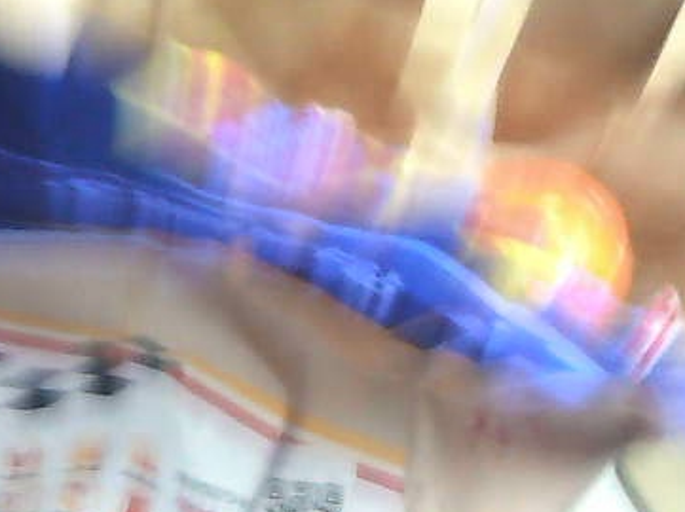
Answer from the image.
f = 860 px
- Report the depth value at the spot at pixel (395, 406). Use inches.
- roughly 14.4 in
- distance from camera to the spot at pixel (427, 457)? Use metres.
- roughly 0.367 m
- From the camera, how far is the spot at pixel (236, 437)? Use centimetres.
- roughly 33.4 cm
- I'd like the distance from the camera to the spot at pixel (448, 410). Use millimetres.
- roughly 377 mm
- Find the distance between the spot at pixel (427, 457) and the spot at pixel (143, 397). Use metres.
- roughly 0.122 m
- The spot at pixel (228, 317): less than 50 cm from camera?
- yes
